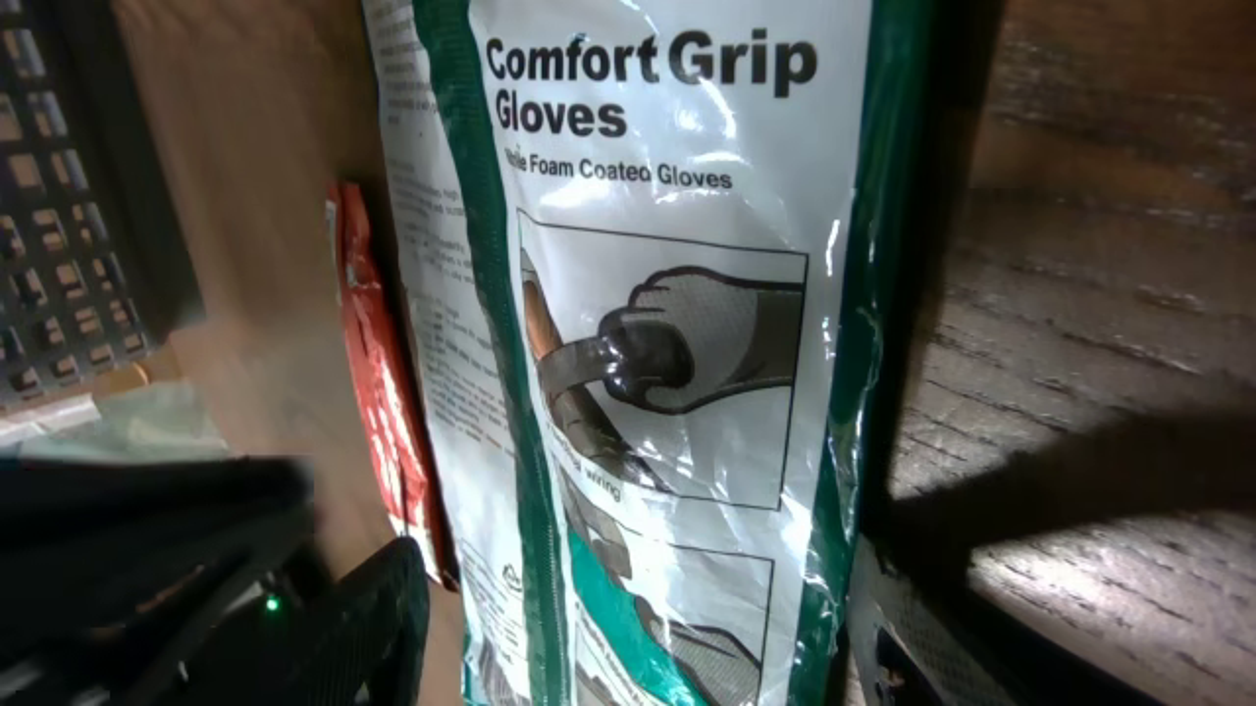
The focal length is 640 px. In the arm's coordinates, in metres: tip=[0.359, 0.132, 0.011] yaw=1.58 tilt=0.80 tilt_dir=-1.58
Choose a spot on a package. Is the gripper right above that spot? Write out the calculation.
Package: at (638, 601)
Spot straight below the gripper: (664, 553)
Offset right in the picture: about -0.006 m
Offset up in the picture: about -0.014 m
Picture right, in the arm's axes = (cos(yaw), sin(yaw)) = (cos(1.58), sin(1.58)) = (-0.009, 1.000)
Picture up, in the arm's axes = (-sin(yaw), cos(yaw)) = (-1.000, -0.009)
Move = offset right * picture right + offset up * picture up = -0.006 * (-0.009, 1.000) + (-0.014) * (-1.000, -0.009) = (0.014, -0.006) m
Goal = tip + move = (0.359, 0.132) + (0.014, -0.006) = (0.373, 0.126) m
Distance to move = sqrt(0.014^2 + (-0.006)^2) = 0.015 m
Lined up (within 0.02 m)? 0.015 < 0.02, so yes
